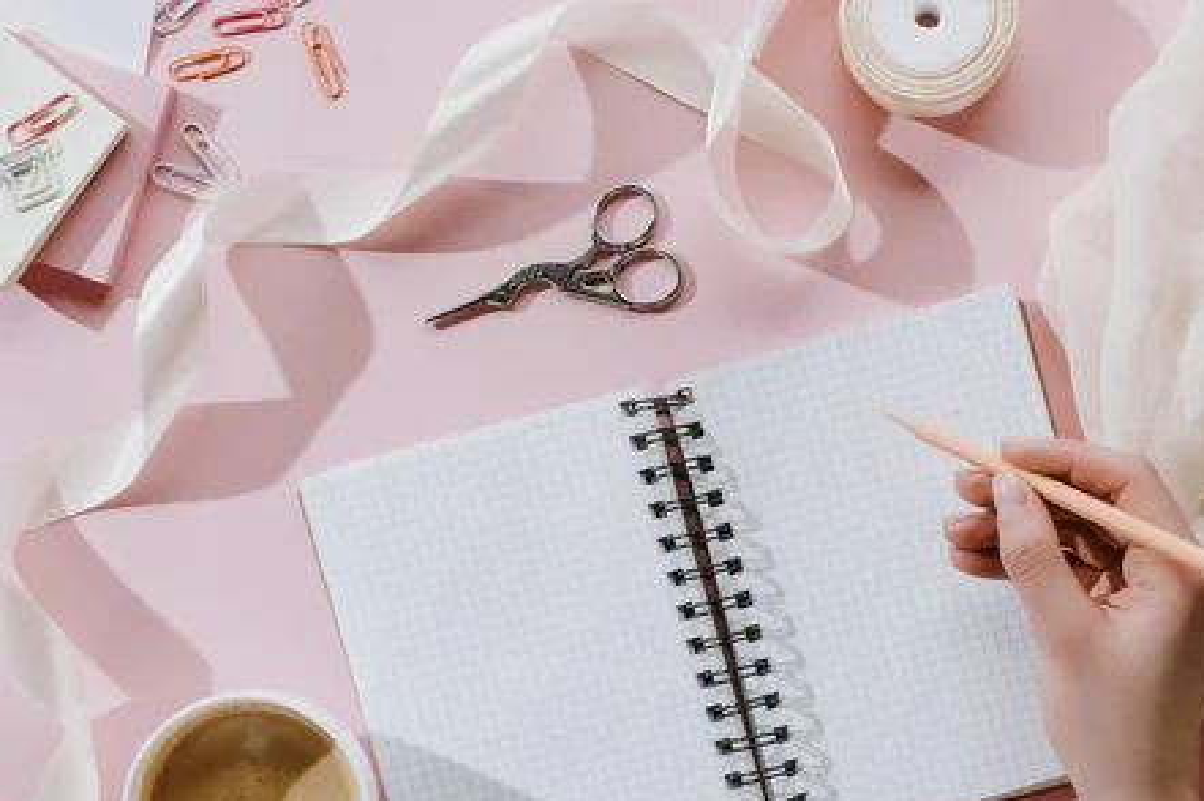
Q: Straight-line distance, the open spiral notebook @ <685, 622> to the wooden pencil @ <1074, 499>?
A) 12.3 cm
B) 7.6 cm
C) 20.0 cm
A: C)
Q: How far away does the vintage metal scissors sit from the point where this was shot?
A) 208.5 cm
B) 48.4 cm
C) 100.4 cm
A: C)
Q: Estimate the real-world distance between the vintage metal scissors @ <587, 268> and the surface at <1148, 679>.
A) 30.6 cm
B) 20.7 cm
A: A)
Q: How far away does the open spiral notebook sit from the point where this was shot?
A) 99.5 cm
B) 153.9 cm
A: A)
